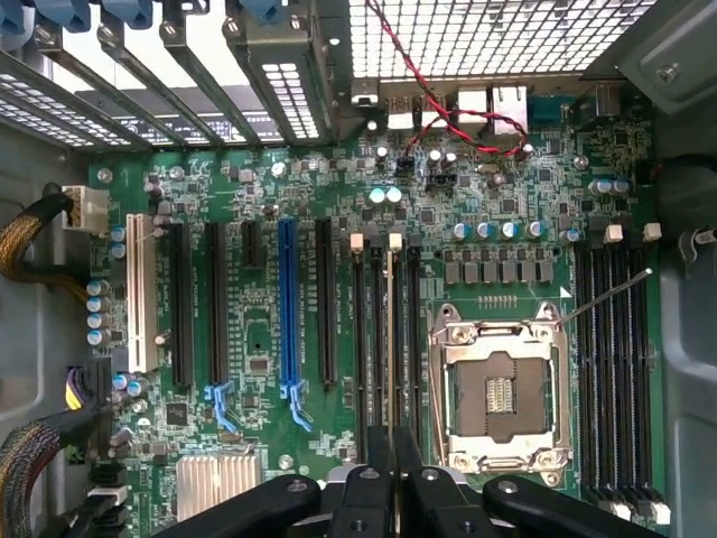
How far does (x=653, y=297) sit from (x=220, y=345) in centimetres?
24.5

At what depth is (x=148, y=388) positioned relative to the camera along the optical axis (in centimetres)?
25.0

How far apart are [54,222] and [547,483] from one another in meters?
0.30

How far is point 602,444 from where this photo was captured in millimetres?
241

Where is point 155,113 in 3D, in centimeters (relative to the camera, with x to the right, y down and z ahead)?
(-9.3, -7.4, 20.1)

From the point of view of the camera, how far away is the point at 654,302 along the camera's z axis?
0.805 feet

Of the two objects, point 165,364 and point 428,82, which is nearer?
point 428,82

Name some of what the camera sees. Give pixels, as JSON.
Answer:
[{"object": "red wire", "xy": [446, 114]}]

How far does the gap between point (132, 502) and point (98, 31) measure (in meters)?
0.24

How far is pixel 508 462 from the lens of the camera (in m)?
0.24

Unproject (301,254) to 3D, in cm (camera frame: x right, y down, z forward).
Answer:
(-3.2, -1.1, 25.1)

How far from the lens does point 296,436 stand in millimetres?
249

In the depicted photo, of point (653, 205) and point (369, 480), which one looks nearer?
point (369, 480)

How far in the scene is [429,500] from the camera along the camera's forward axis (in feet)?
0.29

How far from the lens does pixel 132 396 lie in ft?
0.80

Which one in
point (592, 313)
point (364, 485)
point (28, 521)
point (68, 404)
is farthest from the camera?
point (592, 313)

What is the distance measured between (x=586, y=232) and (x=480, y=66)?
0.11 metres

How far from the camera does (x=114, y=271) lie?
0.25 meters
